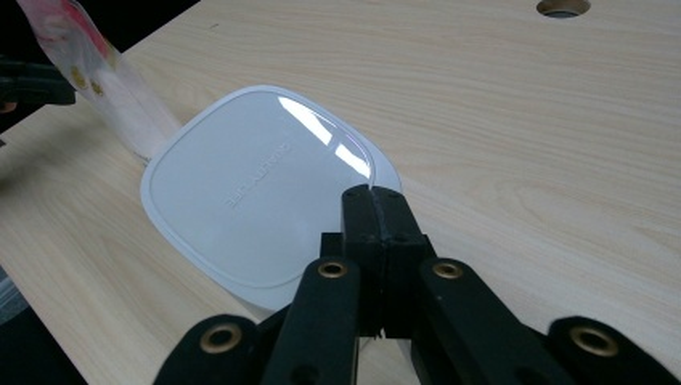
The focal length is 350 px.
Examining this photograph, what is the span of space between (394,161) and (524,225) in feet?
0.35

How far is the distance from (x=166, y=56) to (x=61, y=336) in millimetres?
388

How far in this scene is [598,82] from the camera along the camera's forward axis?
29.2 cm

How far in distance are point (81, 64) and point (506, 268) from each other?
284 mm

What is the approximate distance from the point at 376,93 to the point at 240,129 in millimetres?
226

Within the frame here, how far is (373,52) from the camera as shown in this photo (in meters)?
0.39

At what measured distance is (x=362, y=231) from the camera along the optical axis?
8.2cm

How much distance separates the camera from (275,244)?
0.12 meters

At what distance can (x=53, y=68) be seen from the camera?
34.7cm

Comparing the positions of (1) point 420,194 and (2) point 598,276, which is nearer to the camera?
(2) point 598,276

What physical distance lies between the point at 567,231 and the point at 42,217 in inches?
17.60

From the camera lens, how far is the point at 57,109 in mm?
464

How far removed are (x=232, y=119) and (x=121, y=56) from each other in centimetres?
11.7

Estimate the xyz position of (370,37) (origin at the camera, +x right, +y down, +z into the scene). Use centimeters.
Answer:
(3.6, -18.2, 41.0)

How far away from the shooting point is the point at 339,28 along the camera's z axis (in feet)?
1.44

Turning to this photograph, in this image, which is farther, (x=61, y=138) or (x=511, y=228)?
(x=61, y=138)

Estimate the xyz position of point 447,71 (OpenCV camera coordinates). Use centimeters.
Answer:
(10.5, -11.9, 34.2)

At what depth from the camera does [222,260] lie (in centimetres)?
11.2

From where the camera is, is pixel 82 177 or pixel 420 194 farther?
pixel 82 177

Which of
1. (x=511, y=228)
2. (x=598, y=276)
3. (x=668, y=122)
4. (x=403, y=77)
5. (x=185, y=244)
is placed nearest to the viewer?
(x=185, y=244)

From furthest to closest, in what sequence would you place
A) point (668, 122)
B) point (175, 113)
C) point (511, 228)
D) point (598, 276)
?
point (175, 113), point (668, 122), point (511, 228), point (598, 276)

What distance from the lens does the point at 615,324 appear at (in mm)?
184

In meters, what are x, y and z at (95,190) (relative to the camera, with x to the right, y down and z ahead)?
(-0.242, -0.002, 0.342)
